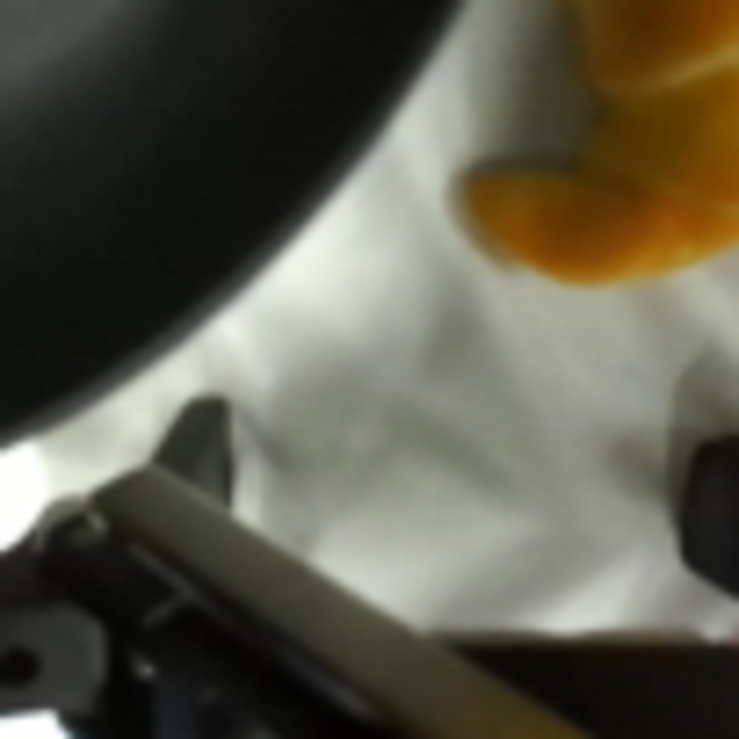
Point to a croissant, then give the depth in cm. (713, 32), 11.4 centimeters
